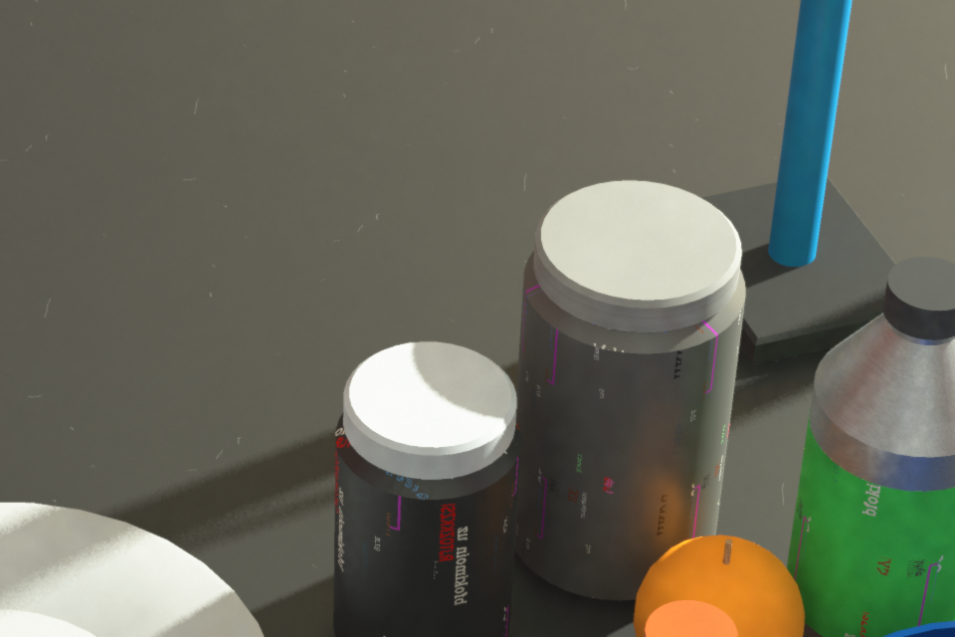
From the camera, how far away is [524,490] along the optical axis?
1.098m

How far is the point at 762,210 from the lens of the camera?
1283 mm

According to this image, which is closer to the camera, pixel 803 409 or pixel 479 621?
pixel 479 621

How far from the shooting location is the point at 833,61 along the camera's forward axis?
118.8 centimetres

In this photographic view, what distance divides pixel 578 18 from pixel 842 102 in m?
0.138

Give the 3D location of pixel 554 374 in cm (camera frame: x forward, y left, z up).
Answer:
(104.9, -2.8, -2.0)

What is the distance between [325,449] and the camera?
117.3cm

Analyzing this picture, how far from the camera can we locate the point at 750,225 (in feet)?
4.182

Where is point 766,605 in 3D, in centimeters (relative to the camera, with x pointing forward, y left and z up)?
(104.1, -10.3, -10.2)

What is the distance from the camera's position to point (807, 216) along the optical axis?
1.236m

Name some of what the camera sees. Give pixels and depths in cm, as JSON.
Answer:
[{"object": "jar", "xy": [426, 496], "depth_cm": 100.7}]

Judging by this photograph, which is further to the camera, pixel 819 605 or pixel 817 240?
pixel 817 240

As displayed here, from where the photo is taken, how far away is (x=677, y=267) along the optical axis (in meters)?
1.034

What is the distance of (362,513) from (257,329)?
0.730 feet

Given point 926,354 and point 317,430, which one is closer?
point 926,354

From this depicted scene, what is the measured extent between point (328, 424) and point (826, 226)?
0.246 meters

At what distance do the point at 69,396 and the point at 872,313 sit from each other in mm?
336

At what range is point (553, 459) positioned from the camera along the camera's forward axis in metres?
1.073
